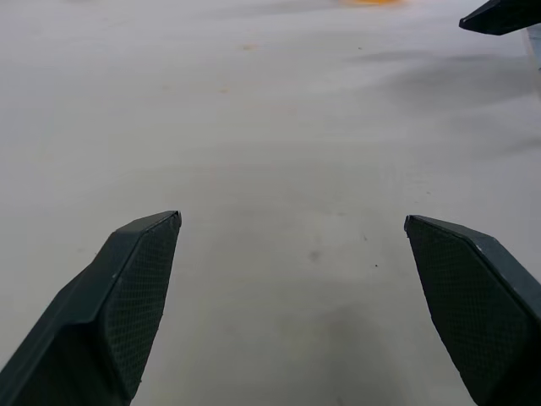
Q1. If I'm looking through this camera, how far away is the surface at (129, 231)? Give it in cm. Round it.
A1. 7 cm from the camera.

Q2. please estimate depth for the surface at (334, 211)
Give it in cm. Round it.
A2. About 14 cm from the camera.

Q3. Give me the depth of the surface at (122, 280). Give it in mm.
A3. Roughly 63 mm.

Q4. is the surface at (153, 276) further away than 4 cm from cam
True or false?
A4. true

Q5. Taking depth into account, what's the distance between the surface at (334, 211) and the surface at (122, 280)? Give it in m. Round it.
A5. It comes to 0.10 m.

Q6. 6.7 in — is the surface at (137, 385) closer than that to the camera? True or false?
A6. true

